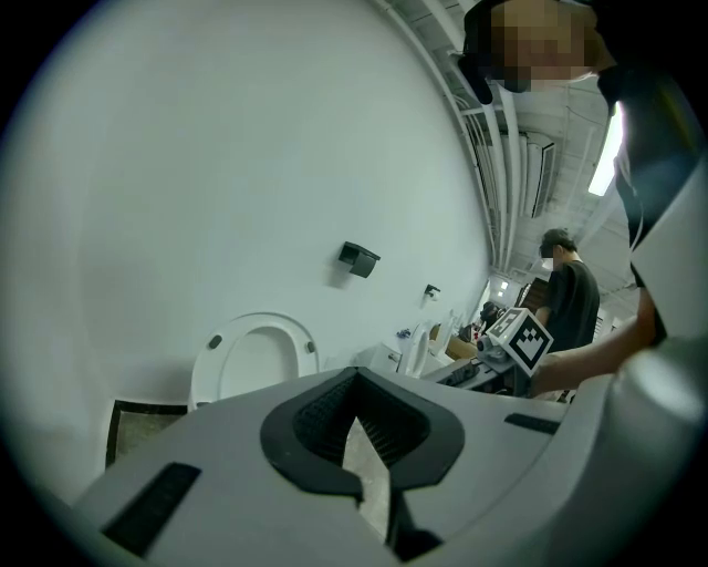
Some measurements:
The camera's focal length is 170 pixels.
Q: What depth would a depth sensor at the camera report for the surface at column 404, row 191? [m]
A: 1.012 metres
Q: Which of these two is further from the camera: the surface at column 241, row 192, the surface at column 355, row 282?
A: the surface at column 355, row 282
Q: How far is the surface at column 284, row 358 from me, looking through this camera? [m]
A: 0.467 metres
Q: Let me know the depth of the surface at column 459, row 356. [m]
A: 2.106 metres
Q: What distance separates the surface at column 260, row 271 from the camera? [m]
A: 0.620 metres
Q: Give me the depth of the surface at column 381, row 313. [m]
A: 1.287 metres
